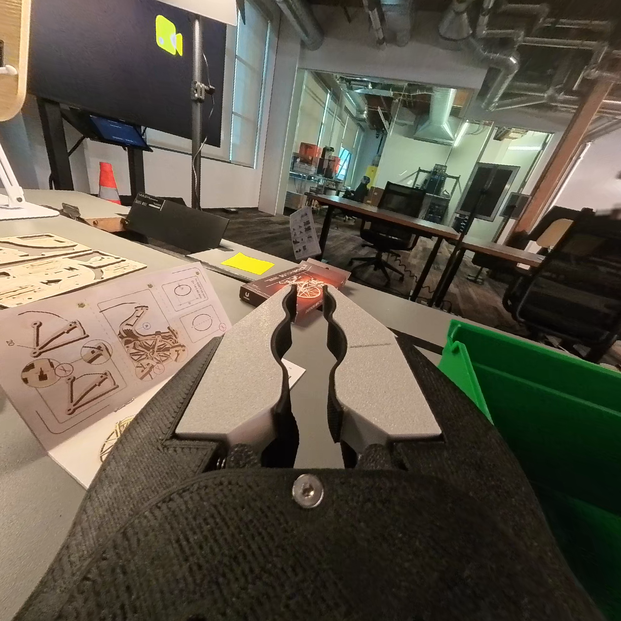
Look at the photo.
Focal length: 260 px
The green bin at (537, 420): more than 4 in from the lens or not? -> Yes.
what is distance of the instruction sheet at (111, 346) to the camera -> 7.5 in.
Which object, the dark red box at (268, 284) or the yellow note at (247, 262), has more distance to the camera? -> The yellow note.
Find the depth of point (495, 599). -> 1.5 in.
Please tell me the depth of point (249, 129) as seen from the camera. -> 176.9 in.
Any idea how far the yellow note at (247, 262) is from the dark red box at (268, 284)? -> 5.8 in.
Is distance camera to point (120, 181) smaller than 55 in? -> No.
